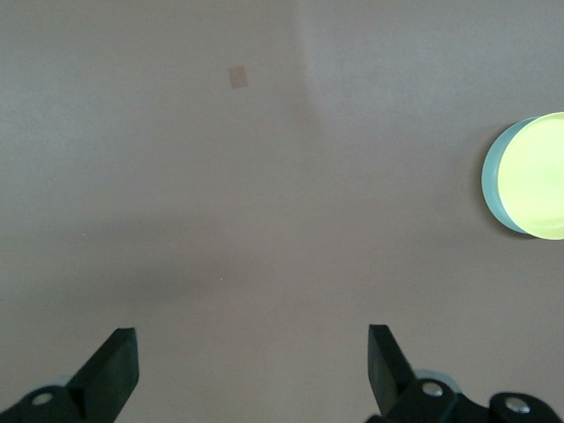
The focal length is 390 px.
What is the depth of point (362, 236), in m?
0.600
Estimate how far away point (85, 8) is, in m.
0.550
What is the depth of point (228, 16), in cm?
55.5
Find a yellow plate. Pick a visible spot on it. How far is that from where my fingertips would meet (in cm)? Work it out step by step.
Where the fingertips would meet: pixel (254, 333), depth ~ 16.4 cm
Yellow plate: pixel (548, 171), depth ~ 57.7 cm
Ahead = object depth - fingertip depth = 57.7 - 16.4 = 41.3 cm
Right of the fingertips ~ 41.2 cm
Down from the fingertips ~ -8.3 cm
Straight-line distance = sqrt(ahead**2 + right**2 + down**2) = sqrt(41.3**2 + 41.2**2 + (-8.3)**2) = 58.9 cm
